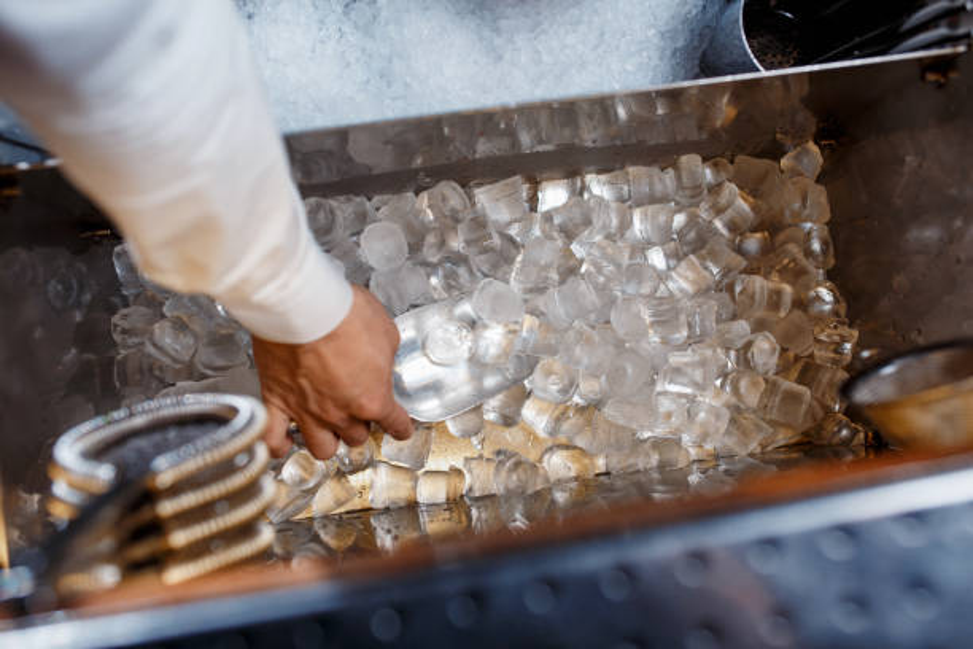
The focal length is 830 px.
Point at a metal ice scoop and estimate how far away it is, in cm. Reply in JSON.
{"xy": [441, 377], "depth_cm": 58.3}
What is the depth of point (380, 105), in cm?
57.1
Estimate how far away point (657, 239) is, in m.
0.649
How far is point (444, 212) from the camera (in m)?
0.616
